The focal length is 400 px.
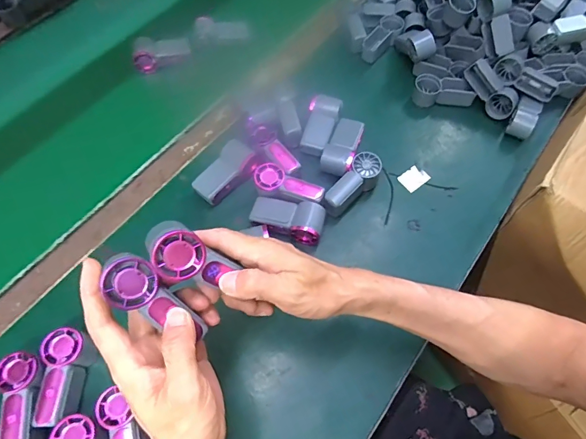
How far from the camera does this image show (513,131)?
0.57m

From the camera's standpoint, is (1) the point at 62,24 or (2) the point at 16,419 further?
(1) the point at 62,24

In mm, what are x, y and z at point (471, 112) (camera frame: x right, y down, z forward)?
(277, -166, 599)

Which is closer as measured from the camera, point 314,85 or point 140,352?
point 140,352

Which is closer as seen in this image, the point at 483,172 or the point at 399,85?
the point at 483,172

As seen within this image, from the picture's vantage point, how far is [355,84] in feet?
2.05

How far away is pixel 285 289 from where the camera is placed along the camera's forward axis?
12.57 inches

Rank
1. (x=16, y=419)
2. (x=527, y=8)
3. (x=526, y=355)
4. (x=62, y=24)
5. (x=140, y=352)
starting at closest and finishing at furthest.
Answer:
(x=140, y=352)
(x=526, y=355)
(x=16, y=419)
(x=527, y=8)
(x=62, y=24)

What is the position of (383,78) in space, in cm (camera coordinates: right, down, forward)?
(14.7, -22.9, 63.6)

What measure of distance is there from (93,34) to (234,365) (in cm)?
73.2

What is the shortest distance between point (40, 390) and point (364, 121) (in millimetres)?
518

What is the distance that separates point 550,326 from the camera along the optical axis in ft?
1.20

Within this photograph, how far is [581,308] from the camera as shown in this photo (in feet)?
1.62

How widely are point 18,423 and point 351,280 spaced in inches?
13.86

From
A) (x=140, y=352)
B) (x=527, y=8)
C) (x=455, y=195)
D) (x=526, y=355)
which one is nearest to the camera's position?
(x=140, y=352)

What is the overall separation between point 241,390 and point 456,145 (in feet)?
1.47

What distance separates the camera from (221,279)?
0.33 metres

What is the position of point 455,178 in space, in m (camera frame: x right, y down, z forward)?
(0.234, -0.059, 0.555)

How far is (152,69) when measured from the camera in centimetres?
67.4

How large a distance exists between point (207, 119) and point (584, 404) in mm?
588

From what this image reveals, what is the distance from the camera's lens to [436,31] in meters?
0.61

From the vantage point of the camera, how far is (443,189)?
546 millimetres

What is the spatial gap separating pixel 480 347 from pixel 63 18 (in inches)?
35.59
